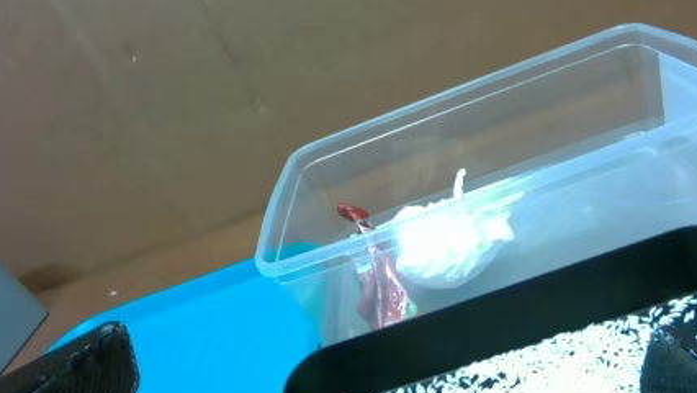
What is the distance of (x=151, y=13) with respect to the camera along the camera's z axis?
564mm

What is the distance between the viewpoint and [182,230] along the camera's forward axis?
27.34 inches

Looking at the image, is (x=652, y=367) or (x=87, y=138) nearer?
(x=652, y=367)

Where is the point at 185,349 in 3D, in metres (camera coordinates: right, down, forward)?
(-0.138, 0.130, 0.474)

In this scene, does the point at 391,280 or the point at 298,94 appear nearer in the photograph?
the point at 391,280

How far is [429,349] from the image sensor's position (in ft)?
1.071

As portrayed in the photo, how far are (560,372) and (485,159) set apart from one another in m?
0.225

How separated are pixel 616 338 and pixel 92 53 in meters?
0.571

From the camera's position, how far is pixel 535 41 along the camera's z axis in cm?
55.8

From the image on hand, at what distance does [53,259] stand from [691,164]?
0.733 metres

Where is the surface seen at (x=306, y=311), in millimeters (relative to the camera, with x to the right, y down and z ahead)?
(-25, 70, 333)

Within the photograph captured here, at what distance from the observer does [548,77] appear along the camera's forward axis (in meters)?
0.428

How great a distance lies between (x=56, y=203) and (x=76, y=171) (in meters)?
0.057

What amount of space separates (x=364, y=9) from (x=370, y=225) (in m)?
0.235

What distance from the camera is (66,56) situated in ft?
1.939

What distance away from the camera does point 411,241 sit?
305mm

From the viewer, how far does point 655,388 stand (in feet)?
0.296

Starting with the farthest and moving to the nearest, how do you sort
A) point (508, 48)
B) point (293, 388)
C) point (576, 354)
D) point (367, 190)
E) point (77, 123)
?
point (77, 123), point (508, 48), point (367, 190), point (293, 388), point (576, 354)

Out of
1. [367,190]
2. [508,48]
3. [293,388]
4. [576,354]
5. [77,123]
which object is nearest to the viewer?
[576,354]

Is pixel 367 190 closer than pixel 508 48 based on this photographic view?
Yes

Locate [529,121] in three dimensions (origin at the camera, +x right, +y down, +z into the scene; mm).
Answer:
(159, -65, 453)

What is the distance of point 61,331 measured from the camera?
2.021ft

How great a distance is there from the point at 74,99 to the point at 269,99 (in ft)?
0.722
